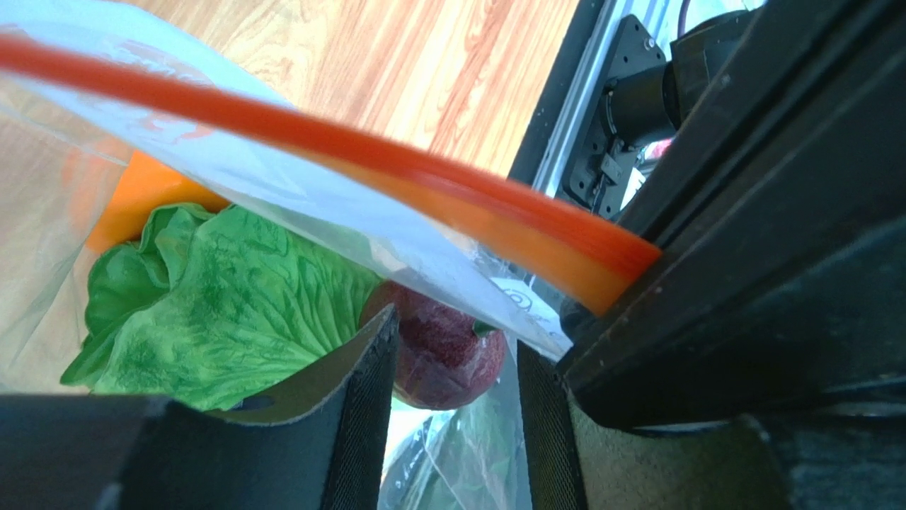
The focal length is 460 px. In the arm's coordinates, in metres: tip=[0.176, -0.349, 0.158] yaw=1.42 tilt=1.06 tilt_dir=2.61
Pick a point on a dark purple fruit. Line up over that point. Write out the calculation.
Dark purple fruit: at (442, 346)
Going straight down, the gripper lands at: (457, 318)
Gap right in the picture ≈ -0.009 m
Gap up in the picture ≈ -0.008 m
Picture right, in the arm's axes = (cos(yaw), sin(yaw)) = (cos(1.42), sin(1.42)) = (0.150, 0.989)
Picture up, in the arm's axes = (-sin(yaw), cos(yaw)) = (-0.989, 0.150)
Move = gap right · picture right + gap up · picture up = -0.009 · (0.150, 0.989) + (-0.008) · (-0.989, 0.150) = (0.007, -0.010) m
Goal = tip + move = (0.176, -0.349) + (0.007, -0.010) = (0.183, -0.359) m
Distance to move = √(0.007² + (-0.010)²) = 0.012 m
Already lined up (within 0.02 m)? 0.012 < 0.02, so yes
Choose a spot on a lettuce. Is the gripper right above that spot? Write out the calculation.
Lettuce: at (224, 308)
Going straight down, the gripper lands at: (457, 318)
Gap right in the picture ≈ -0.059 m
Gap up in the picture ≈ -0.001 m
Picture right, in the arm's axes = (cos(yaw), sin(yaw)) = (cos(1.42), sin(1.42)) = (0.150, 0.989)
Picture up, in the arm's axes = (-sin(yaw), cos(yaw)) = (-0.989, 0.150)
Move = gap right · picture right + gap up · picture up = -0.059 · (0.150, 0.989) + (-0.001) · (-0.989, 0.150) = (-0.008, -0.059) m
Goal = tip + move = (0.176, -0.349) + (-0.008, -0.059) = (0.168, -0.408) m
Distance to move = √((-0.008)² + (-0.059)²) = 0.060 m
Lined up (within 0.02 m)? 0.060 ≥ 0.02, so no
